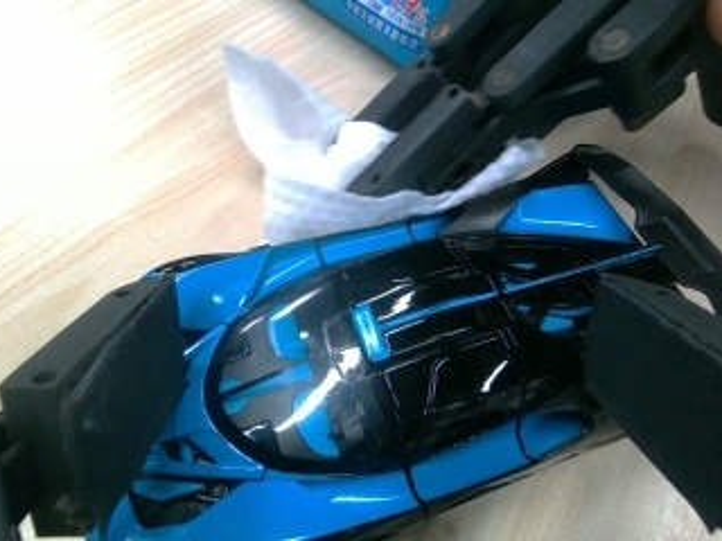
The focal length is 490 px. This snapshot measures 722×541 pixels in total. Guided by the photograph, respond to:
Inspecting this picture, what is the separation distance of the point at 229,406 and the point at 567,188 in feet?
0.323

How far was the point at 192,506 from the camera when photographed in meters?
0.084

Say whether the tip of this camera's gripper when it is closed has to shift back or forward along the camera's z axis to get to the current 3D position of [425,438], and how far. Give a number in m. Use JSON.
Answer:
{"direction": "back", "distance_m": 0.023}

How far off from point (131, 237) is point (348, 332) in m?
0.079

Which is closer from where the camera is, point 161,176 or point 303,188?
point 303,188

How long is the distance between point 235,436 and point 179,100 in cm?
12.9

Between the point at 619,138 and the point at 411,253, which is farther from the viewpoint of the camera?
the point at 619,138

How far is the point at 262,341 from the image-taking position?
0.100 m

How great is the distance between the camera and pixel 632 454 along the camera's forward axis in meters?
0.124

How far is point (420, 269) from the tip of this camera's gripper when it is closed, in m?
0.015

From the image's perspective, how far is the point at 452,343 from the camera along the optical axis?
3.71 inches

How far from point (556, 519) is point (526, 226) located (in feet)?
0.226

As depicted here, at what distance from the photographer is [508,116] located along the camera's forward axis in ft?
0.373

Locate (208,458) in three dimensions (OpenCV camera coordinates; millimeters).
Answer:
(-28, 34, 88)

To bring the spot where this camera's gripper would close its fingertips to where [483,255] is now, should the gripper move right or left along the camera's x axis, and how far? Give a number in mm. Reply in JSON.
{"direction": "right", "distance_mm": 23}

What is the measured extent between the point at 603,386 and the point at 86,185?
0.146 meters

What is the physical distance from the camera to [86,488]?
0.191 feet

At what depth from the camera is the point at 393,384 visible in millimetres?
91

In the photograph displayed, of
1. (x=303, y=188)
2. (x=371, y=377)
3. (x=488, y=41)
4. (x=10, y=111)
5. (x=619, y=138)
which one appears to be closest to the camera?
(x=371, y=377)

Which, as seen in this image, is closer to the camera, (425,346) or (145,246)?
(425,346)

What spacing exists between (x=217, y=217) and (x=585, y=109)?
101 mm

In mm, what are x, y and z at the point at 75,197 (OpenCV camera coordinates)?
(-86, -22, 143)

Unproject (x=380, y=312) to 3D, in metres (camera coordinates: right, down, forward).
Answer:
(0.004, 0.008, 0.096)

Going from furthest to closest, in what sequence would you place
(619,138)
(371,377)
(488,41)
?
(619,138), (488,41), (371,377)

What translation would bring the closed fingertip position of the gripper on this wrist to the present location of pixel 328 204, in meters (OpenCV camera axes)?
(-0.012, -0.023, 0.002)

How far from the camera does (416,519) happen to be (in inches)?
3.48

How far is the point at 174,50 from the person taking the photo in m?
0.186
